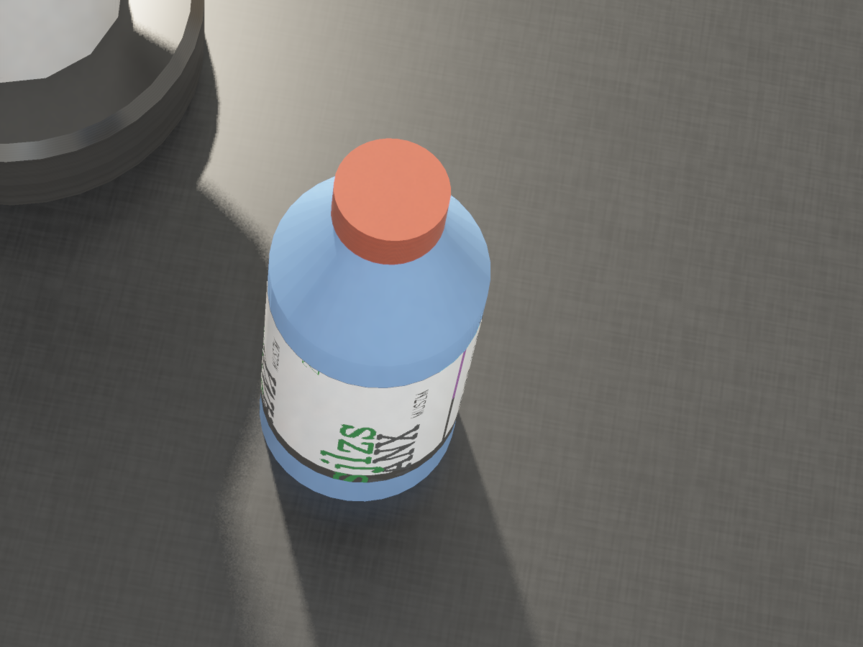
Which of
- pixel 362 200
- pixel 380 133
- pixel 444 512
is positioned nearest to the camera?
pixel 362 200

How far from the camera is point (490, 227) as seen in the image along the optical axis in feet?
2.433

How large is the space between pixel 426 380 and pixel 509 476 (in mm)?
87

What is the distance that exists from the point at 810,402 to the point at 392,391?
16.4 centimetres

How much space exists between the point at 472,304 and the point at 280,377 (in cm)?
6.6

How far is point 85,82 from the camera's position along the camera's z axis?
0.711 meters

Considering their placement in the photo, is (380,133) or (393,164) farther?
(380,133)

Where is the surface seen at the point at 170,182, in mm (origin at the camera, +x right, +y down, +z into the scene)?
(-84, -45, 738)

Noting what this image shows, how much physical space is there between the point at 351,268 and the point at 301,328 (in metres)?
0.026

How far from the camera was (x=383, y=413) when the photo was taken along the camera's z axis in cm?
63.8

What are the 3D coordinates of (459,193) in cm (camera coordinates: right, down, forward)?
(0.9, -4.2, 74.6)

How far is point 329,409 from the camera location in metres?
0.640

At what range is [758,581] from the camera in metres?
0.696

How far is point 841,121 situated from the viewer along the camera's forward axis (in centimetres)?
77.2

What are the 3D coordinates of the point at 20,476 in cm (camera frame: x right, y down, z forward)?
(-12.3, 4.6, 68.9)

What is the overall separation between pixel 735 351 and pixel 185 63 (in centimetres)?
19.6

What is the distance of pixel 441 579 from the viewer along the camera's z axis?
2.253 ft

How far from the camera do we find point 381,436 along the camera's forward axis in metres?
0.652

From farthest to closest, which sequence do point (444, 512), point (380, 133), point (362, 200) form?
point (380, 133), point (444, 512), point (362, 200)

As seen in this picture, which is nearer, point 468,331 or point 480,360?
point 468,331

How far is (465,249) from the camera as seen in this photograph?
2.010 ft

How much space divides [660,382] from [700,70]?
0.389 feet
